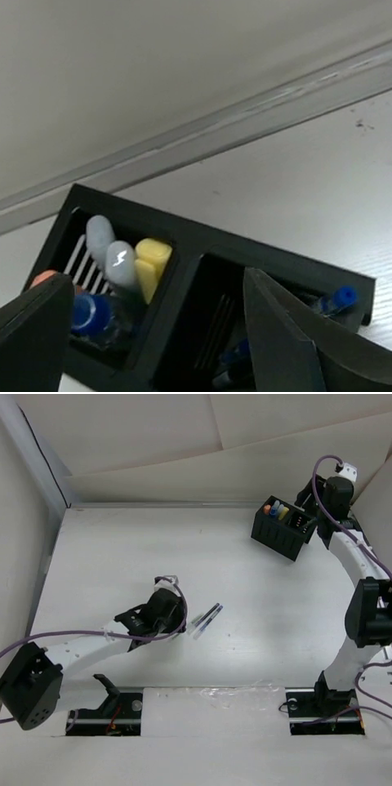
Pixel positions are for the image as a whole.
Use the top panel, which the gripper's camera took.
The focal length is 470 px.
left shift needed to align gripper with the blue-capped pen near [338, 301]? No.
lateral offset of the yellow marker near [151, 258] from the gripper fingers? Left: 0.007m.
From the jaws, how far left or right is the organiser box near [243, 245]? Right: 0.041m.
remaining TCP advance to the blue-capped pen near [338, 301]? Approx. 0.024m.
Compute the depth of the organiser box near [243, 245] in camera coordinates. Approx. 0.243m.
